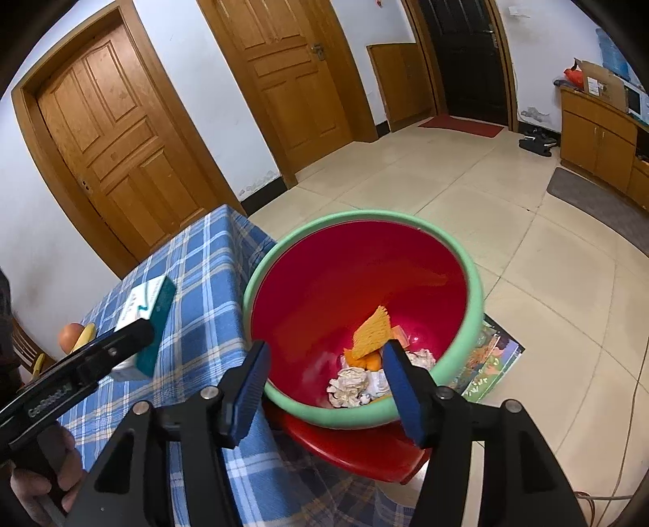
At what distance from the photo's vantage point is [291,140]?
1749 millimetres

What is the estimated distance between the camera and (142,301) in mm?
162

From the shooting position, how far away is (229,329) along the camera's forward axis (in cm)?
21.5

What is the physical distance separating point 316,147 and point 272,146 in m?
0.55

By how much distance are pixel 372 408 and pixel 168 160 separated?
1838 millimetres

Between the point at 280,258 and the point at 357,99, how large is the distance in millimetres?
2060

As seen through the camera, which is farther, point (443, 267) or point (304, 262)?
point (304, 262)

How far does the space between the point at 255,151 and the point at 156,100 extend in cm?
83.9

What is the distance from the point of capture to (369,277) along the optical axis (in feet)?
1.21

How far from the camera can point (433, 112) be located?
2055mm

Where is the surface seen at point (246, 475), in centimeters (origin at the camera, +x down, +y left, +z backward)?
(12.9, 5.2, -12.3)

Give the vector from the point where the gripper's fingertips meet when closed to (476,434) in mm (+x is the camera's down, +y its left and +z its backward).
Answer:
(14, -49, 69)

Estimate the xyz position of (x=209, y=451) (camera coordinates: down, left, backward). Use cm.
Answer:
(4.5, 3.1, -4.9)

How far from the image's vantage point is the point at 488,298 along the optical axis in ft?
2.32

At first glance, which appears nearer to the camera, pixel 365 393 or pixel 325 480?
pixel 325 480

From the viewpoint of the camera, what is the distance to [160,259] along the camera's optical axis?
1.265ft

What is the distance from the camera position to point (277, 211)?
1566mm

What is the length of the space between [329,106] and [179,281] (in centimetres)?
210.8

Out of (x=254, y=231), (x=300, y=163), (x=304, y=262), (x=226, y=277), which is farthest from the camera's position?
(x=300, y=163)

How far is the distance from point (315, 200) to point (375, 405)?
148.8 centimetres

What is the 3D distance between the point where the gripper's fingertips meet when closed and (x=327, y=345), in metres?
0.30

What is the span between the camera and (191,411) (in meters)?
0.06

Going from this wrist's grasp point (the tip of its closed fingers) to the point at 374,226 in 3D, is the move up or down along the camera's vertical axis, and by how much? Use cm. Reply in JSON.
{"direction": "up", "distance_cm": 10.5}

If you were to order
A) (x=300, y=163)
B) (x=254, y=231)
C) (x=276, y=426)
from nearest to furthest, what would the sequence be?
(x=276, y=426), (x=254, y=231), (x=300, y=163)

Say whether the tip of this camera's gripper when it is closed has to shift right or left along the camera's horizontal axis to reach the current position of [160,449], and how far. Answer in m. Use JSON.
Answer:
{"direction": "left", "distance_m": 0.054}

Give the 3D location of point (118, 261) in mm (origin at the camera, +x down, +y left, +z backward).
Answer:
(-135, 1386, -1240)

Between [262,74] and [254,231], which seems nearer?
[254,231]
